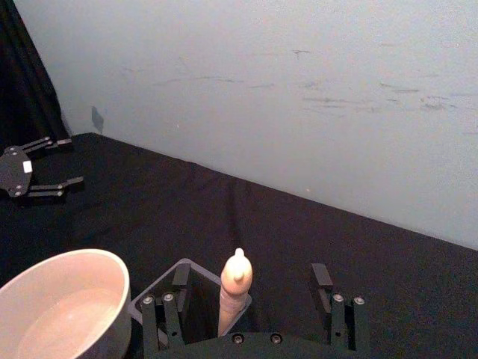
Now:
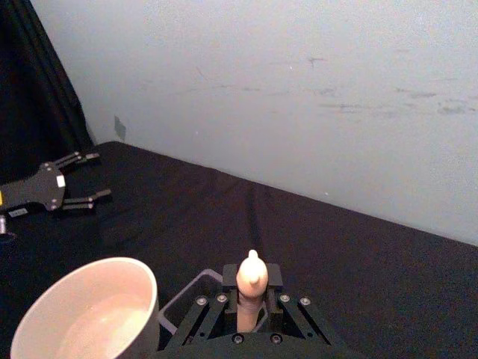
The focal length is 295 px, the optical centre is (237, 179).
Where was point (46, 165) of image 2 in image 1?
[12, 150]
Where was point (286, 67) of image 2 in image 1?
[271, 59]
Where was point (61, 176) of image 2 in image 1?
[28, 162]
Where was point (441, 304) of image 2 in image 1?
[419, 299]
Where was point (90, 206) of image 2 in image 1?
[59, 193]
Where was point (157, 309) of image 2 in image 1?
[128, 302]
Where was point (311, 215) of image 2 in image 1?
[291, 210]
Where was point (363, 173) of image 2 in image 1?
[344, 169]
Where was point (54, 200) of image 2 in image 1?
[18, 187]
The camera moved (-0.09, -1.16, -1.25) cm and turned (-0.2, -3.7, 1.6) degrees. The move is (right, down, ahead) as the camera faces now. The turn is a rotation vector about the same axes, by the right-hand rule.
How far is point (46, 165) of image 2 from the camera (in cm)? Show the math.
Same point in image 1: (12, 150)
Lens distortion: small
Corrected for the turn = (12, 150) rotated by (0.2, 3.7, -1.6) degrees = (40, 156)
Parallax in y = 156 - 165 = -9 px, too small to triangulate
Depth by eye ≈ 40.4 cm
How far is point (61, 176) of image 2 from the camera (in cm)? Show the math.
Same point in image 1: (28, 162)
Lens distortion: small
Corrected for the turn = (28, 162) rotated by (0.2, 3.7, -1.6) degrees = (55, 167)
Parallax in y = 167 - 176 = -9 px, too small to triangulate
Depth by eye ≈ 39.1 cm
